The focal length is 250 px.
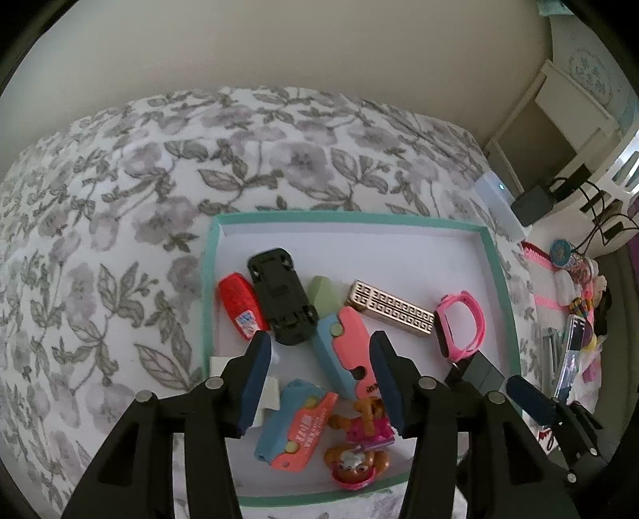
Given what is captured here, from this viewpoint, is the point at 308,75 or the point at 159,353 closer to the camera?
the point at 159,353

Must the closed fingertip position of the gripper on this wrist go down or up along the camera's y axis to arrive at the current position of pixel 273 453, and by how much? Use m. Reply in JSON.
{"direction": "down", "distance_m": 0.086}

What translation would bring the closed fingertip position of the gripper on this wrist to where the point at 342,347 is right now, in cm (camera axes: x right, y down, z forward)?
(1.8, 1.9, 4.4)

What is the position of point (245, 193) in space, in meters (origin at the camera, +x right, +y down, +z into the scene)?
(-0.075, -0.083, 0.236)

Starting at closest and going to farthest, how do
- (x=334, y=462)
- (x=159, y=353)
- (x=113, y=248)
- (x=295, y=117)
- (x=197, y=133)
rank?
(x=334, y=462) → (x=159, y=353) → (x=113, y=248) → (x=197, y=133) → (x=295, y=117)

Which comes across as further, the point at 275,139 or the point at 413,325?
the point at 275,139

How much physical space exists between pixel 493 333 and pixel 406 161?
0.811ft

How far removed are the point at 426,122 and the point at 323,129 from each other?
0.711ft

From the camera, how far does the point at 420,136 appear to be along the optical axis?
33.0cm

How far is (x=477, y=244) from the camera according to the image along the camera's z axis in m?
0.25

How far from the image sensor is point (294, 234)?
8.79 inches

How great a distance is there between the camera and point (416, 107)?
37.8cm

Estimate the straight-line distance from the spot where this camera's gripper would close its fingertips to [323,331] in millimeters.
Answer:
47

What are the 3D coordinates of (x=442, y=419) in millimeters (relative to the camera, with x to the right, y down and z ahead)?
(36, 42, 56)

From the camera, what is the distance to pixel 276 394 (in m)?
0.14

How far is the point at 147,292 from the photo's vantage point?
0.18 metres

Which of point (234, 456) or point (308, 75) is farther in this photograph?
point (308, 75)

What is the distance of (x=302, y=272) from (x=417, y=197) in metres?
0.18

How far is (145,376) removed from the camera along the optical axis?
0.16 m

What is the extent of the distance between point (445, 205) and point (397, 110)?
21.6 cm

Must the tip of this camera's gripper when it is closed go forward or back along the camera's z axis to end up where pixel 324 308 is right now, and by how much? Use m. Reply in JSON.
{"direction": "forward", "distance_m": 0.058}

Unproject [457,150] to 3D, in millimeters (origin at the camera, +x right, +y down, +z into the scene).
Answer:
(245, -219, 341)

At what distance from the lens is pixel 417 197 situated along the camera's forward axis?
273 mm

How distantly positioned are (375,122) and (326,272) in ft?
0.88

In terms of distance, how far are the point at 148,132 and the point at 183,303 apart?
28.3cm

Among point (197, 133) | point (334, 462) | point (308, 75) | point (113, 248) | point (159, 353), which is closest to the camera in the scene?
point (334, 462)

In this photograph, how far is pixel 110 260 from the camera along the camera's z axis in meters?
0.19
